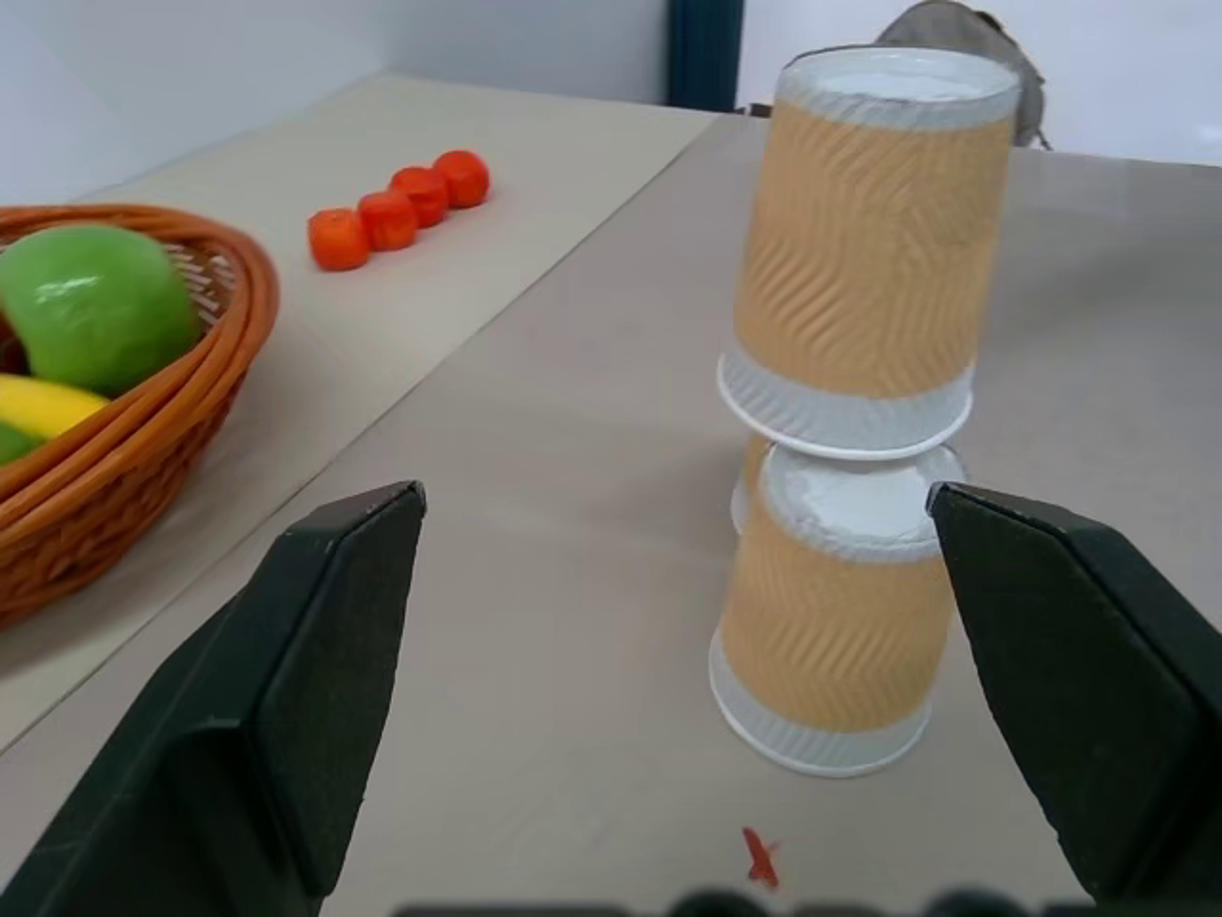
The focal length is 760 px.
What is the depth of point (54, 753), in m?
0.222
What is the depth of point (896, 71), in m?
0.151
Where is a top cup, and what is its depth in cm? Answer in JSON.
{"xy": [863, 287], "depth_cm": 15.7}
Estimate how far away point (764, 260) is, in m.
0.171
